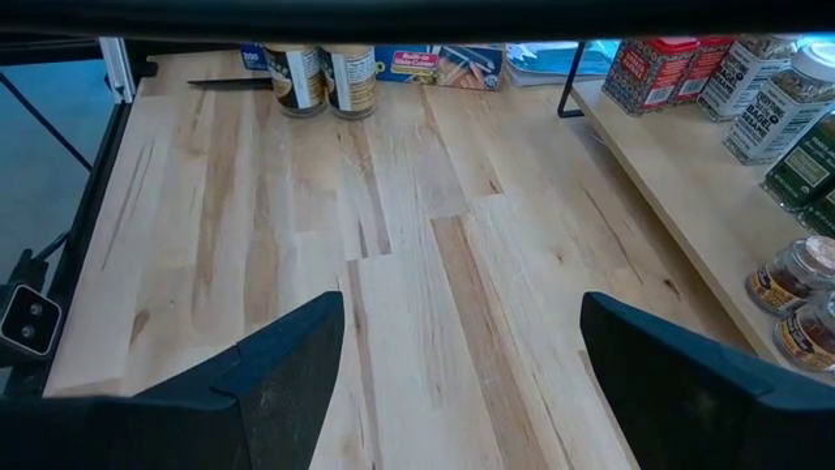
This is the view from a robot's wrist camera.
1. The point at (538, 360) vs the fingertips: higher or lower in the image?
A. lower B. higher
A
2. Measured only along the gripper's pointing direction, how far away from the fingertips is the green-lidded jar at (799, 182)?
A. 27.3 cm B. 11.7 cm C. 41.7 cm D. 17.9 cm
A
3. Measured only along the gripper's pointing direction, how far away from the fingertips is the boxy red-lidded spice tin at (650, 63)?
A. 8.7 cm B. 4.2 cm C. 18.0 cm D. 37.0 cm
D
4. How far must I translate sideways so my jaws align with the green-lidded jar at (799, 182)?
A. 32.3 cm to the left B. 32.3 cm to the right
B
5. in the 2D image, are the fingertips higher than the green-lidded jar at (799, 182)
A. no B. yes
A
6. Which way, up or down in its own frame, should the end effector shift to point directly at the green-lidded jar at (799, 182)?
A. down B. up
A
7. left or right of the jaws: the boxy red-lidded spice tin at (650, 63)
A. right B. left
A
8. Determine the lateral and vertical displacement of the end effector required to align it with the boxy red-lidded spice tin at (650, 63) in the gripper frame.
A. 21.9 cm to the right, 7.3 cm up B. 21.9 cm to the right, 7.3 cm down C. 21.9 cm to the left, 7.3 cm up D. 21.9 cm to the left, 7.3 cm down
A
